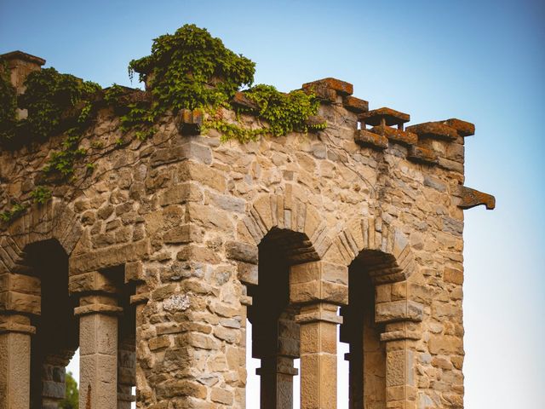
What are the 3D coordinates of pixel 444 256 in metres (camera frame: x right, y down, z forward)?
(2.21, 0.67, 20.22)

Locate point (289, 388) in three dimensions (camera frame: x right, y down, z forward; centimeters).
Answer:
(23, 251, 2150)

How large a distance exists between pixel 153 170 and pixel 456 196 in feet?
15.8

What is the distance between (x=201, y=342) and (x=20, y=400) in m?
3.22

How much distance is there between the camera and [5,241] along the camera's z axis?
19.3m

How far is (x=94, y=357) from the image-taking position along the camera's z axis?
58.2 feet

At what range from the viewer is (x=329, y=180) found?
18.7 meters

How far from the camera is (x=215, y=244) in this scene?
56.2 feet

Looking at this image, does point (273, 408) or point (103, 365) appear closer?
point (103, 365)

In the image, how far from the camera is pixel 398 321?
1964 centimetres

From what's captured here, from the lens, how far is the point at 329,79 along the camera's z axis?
62.0 ft

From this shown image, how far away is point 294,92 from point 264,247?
6.60 feet

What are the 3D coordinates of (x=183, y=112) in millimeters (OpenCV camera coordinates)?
(-970, -1007, 17219)

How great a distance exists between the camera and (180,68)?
1741cm

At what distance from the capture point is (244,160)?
58.1ft

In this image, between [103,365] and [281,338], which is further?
[281,338]

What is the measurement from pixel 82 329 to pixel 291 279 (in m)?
2.52

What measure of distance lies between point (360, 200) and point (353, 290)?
2.15m

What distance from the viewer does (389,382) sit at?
19.5 m

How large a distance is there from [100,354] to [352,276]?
426 centimetres
